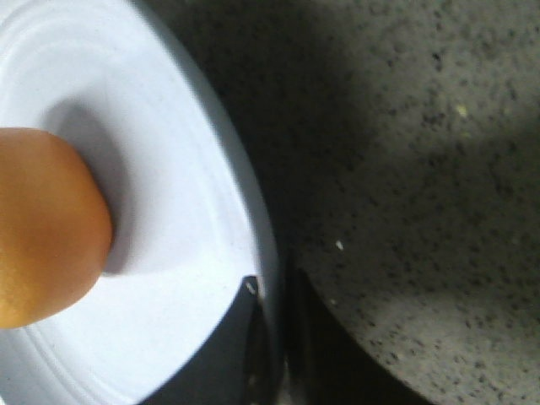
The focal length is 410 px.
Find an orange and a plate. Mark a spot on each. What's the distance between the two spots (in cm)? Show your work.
Orange: at (55, 218), depth ≈ 14.4 cm
Plate: at (94, 73), depth ≈ 15.5 cm
Gap in the image plane ≈ 5.4 cm
Depth gap = 15.5 - 14.4 = 1.1 cm
Distance = √(gap in the image plane² + depth gap²) = √(5.4² + 1.1²) = 5.5 cm
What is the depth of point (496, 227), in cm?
11.9
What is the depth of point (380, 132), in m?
0.133
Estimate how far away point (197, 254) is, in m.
0.147
